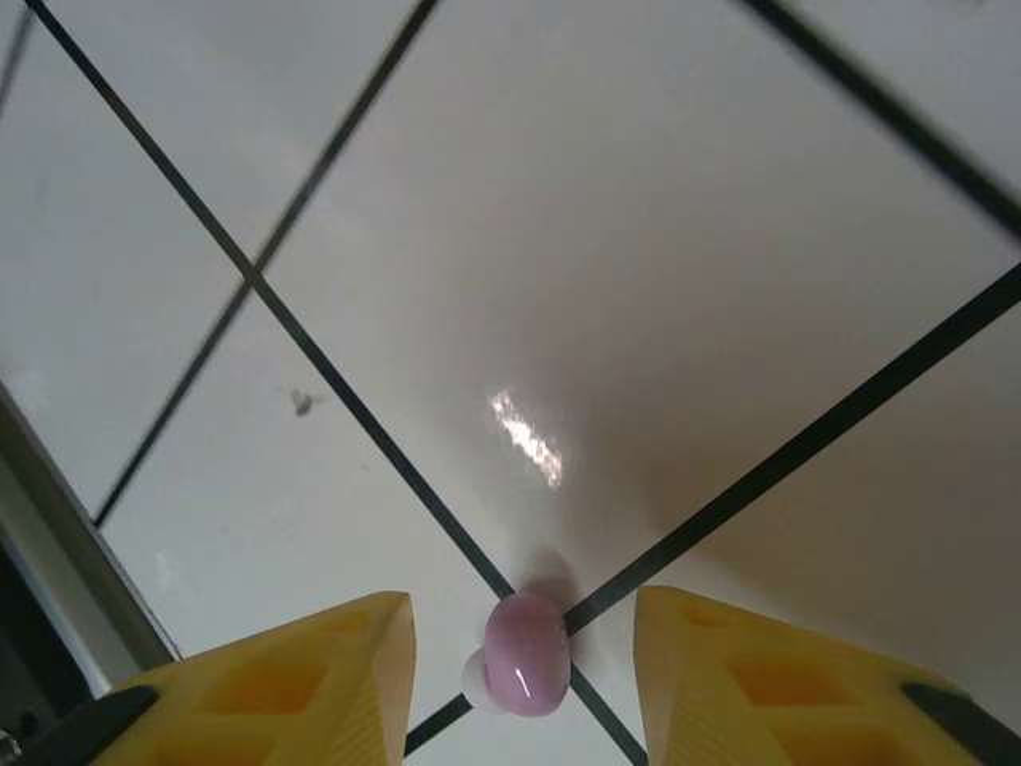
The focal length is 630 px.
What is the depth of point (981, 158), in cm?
8.2
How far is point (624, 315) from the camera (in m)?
0.10
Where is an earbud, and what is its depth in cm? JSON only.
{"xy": [527, 655], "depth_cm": 11.5}
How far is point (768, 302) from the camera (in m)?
0.10
